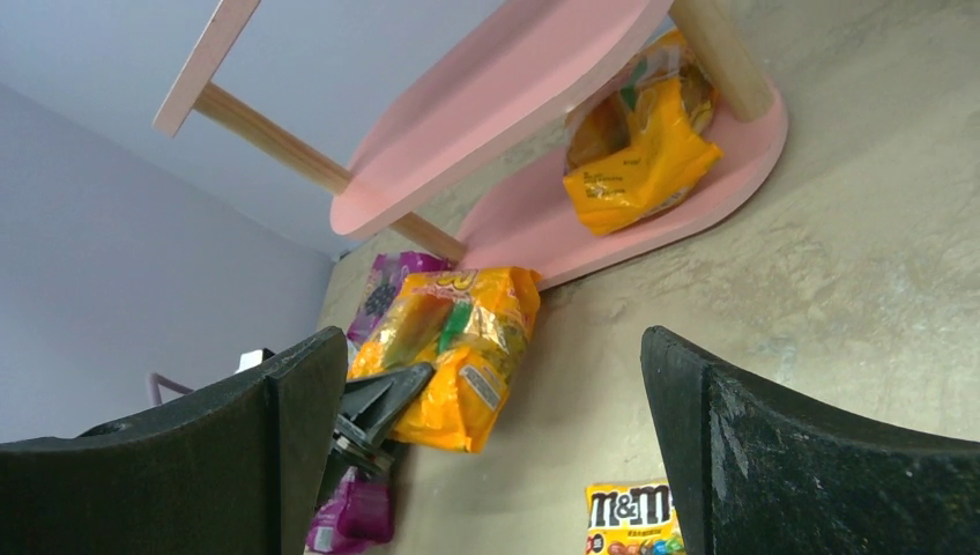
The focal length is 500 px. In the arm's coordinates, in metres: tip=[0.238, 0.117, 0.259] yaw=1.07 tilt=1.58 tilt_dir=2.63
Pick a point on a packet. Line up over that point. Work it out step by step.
Packet: at (641, 156)
Spot straight below the gripper: (793, 507)
Gap right in the picture ≈ 0.005 m (measured in the arm's xy plane; from this camera angle, the point appears left of the landing spot)
Gap up in the picture ≈ 0.235 m
Picture right, in the arm's axes = (cos(yaw), sin(yaw)) = (cos(1.07), sin(1.07)) = (0.480, 0.877)
Picture up, in the arm's axes = (-sin(yaw), cos(yaw)) = (-0.877, 0.480)
Move = gap right × picture right + gap up × picture up = 0.005 × (0.480, 0.877) + 0.235 × (-0.877, 0.480) = (-0.204, 0.117) m
Target = tip + move = (0.238, 0.117) + (-0.204, 0.117) = (0.034, 0.234) m
Distance to move = √((-0.204)² + 0.117²) = 0.235 m
Lined up before moving (within 0.02 m)? 0.235 ≥ 0.02, so no
